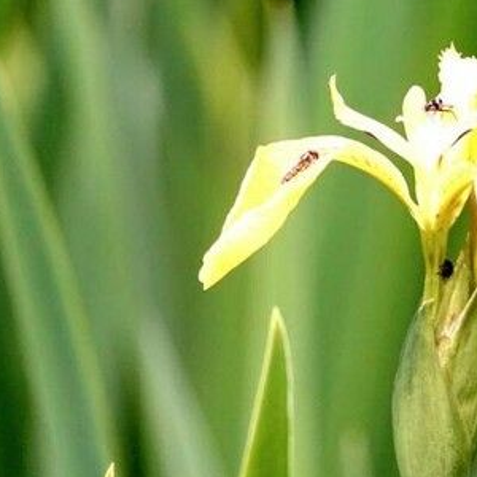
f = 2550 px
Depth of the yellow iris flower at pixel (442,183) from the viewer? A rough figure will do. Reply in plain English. I'd say 548 mm.
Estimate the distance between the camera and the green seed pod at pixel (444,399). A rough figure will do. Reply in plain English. Around 550 mm.
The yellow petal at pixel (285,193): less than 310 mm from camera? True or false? False.
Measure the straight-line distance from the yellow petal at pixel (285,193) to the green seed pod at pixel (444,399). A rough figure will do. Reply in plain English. About 61 mm.
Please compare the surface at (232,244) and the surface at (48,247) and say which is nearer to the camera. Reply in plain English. The surface at (232,244), I think.
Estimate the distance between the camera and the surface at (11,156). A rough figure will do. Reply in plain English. Roughly 735 mm.
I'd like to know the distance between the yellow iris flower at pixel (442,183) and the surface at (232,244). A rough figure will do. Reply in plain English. About 56 mm apart.
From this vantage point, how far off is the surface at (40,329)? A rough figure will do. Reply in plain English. It's about 743 mm away.
